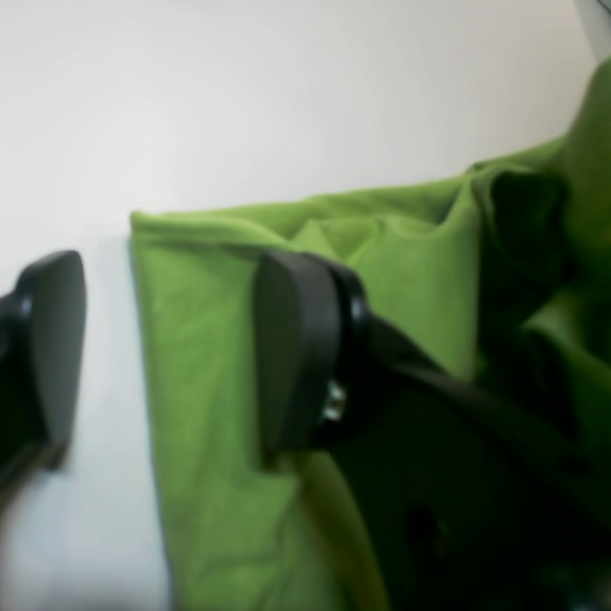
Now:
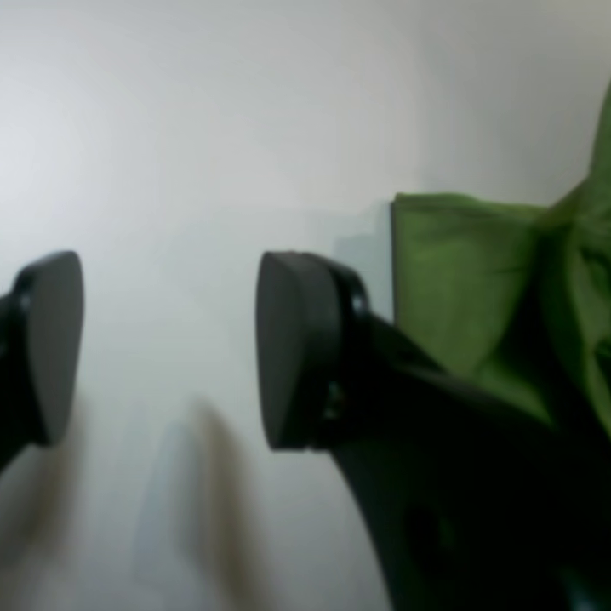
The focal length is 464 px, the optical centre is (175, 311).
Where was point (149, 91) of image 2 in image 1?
out of view
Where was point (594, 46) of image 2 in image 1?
out of view
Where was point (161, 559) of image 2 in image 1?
out of view
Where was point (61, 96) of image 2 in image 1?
out of view
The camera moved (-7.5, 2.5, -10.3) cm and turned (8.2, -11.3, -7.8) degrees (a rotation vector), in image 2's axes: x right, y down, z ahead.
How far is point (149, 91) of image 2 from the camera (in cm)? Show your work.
Match in image 1: out of view, so can't triangulate
Depth by eye ≈ 18.4 cm
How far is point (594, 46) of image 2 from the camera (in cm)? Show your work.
Match in image 1: out of view, so can't triangulate
Depth by eye ≈ 28.9 cm
